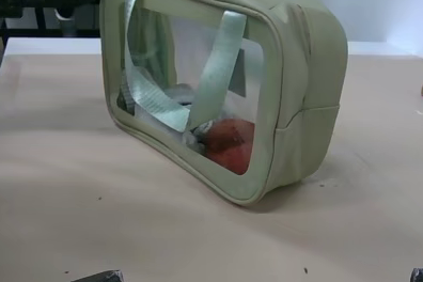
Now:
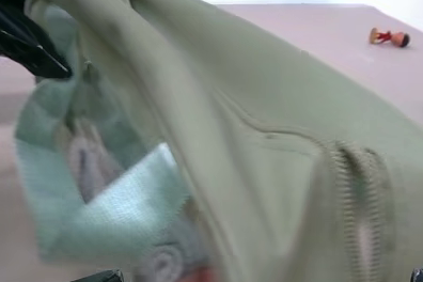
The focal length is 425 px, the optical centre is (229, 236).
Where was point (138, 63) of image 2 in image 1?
moved
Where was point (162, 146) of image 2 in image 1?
moved
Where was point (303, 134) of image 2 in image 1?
moved
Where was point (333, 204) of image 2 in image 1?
moved
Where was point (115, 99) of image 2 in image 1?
moved
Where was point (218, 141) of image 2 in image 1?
moved
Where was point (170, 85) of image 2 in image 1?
moved
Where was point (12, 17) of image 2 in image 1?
moved
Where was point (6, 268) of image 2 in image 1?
out of view
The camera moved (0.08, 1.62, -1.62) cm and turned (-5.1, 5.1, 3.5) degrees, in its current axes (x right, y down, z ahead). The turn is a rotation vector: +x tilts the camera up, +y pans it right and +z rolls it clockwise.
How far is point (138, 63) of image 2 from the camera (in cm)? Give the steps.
Match in image 1: it moved, so can't triangulate
Depth by eye ≈ 15.2 cm
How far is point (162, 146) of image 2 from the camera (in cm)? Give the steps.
Match in image 1: it moved, so can't triangulate
Depth by eye ≈ 14.9 cm
